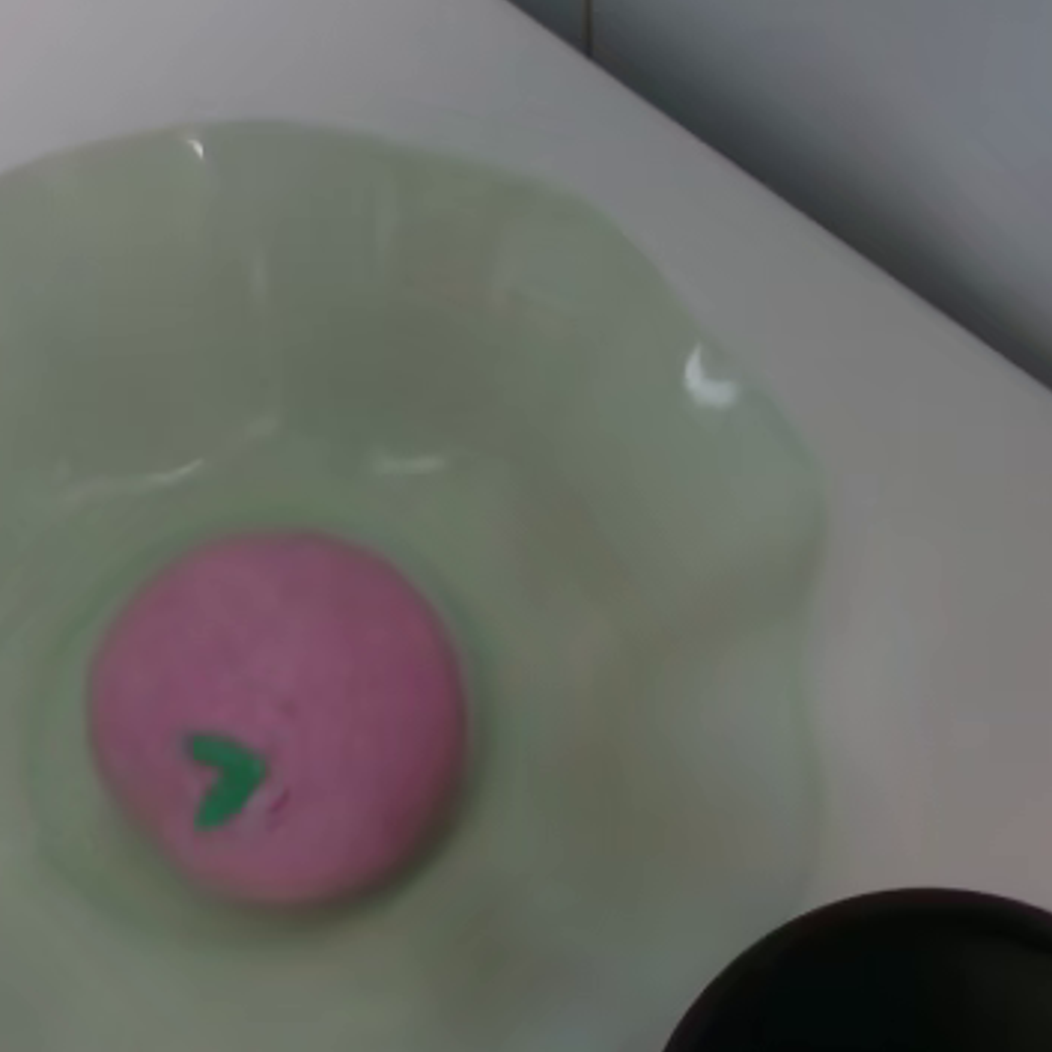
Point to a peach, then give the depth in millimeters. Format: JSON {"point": [278, 719], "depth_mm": 303}
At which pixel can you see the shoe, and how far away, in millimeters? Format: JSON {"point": null, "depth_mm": null}
